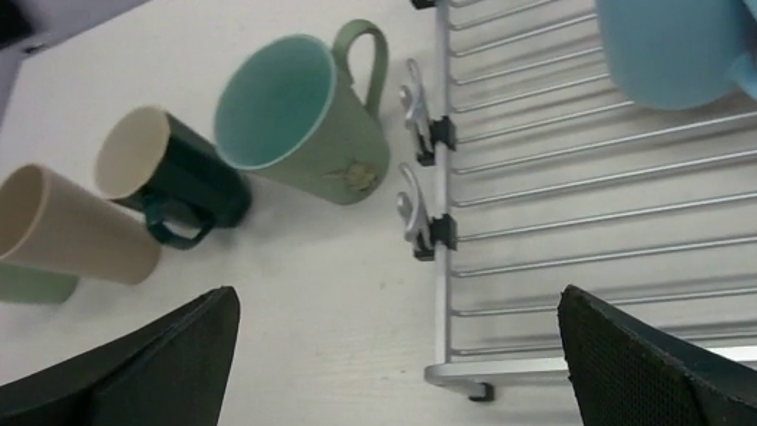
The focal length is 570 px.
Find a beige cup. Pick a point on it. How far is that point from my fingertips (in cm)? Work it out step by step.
Where the fingertips would meet: at (394, 292), depth ≈ 14.9 cm
Beige cup: at (46, 223), depth ≈ 44.6 cm
Forward = object depth − fingertip depth = 44.6 − 14.9 = 29.7 cm
Right of the fingertips ≈ -27.8 cm
Down from the fingertips ≈ -1.9 cm
Distance = √(forward² + right² + down²) = √(29.7² + (-27.8)² + (-1.9)²) = 40.7 cm
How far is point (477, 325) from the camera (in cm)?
38.0
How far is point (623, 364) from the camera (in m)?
0.107
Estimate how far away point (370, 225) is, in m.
0.449
